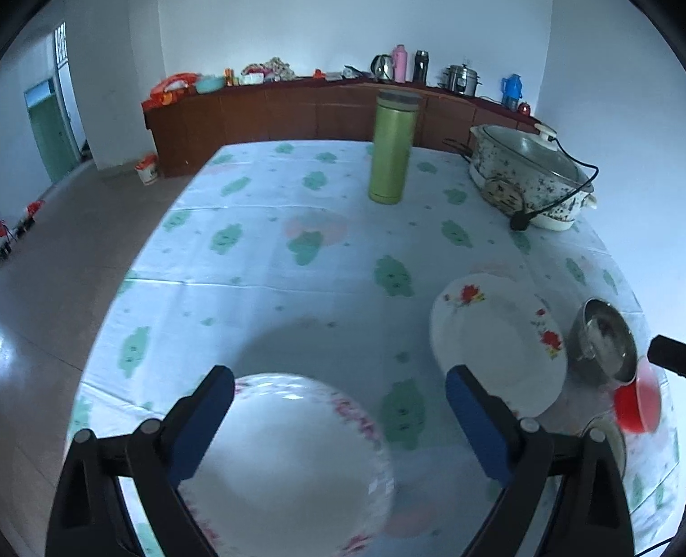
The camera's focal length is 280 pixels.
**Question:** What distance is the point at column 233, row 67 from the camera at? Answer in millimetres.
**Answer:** 1774 mm

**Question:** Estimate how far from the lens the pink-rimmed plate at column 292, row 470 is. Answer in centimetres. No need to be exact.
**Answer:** 18 cm

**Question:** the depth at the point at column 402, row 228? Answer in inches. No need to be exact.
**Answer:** 16 in

